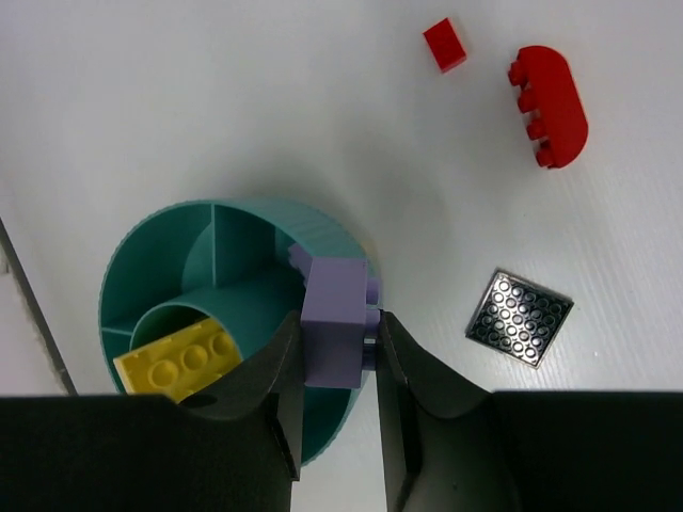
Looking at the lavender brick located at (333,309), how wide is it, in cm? 1.9 cm.
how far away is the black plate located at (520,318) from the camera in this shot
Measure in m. 0.259 m.
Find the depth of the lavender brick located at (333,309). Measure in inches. 5.1 in.
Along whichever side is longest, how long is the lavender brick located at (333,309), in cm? 4.4 cm.
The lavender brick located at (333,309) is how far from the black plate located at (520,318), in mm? 171 mm.
